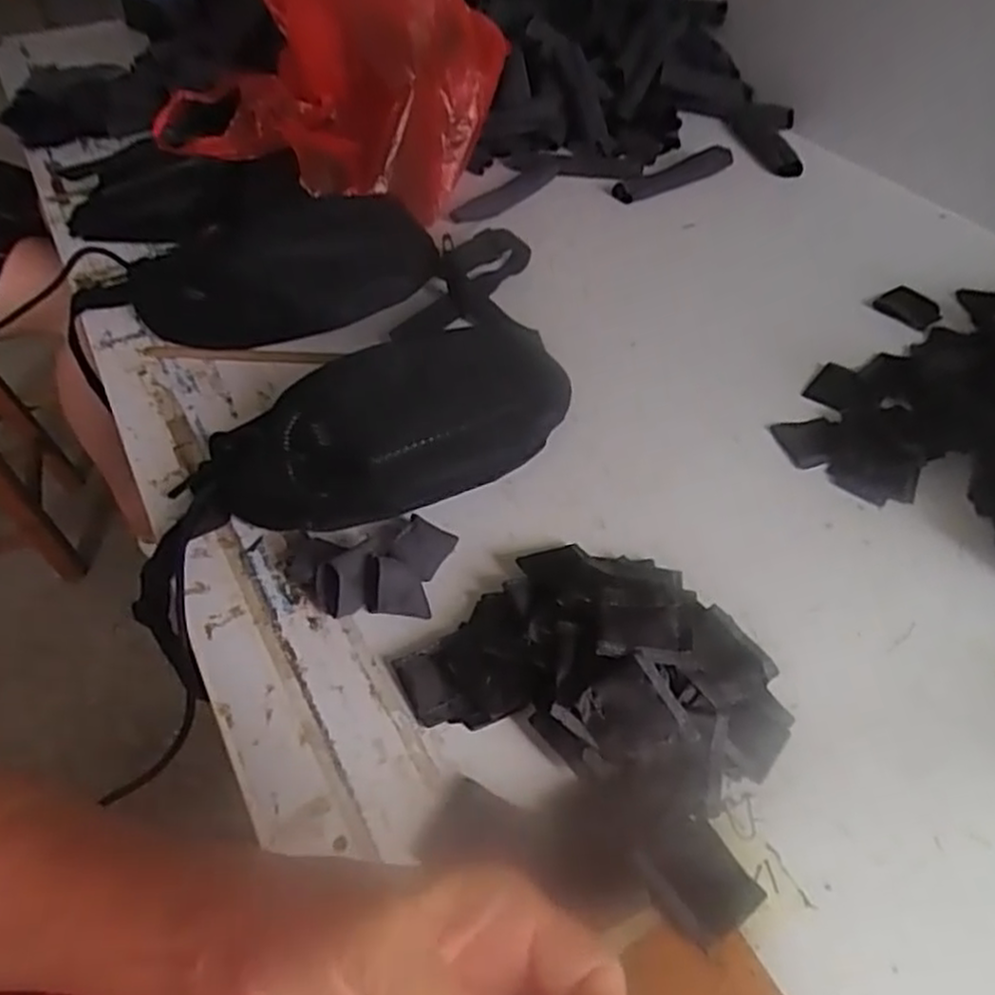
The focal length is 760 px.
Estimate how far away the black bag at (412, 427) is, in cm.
55.9
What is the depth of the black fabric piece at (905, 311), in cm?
69.3
